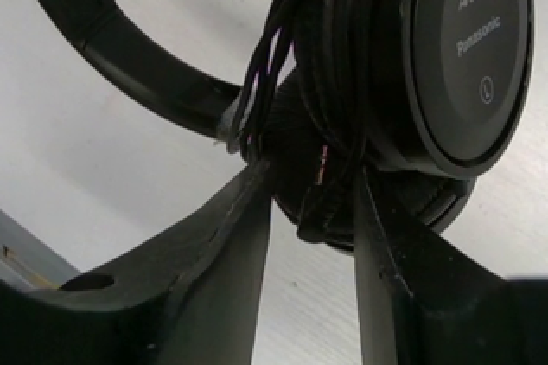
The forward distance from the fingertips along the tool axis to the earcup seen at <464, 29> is 2.4 cm.
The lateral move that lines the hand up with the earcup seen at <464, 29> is 3.7 cm to the right.
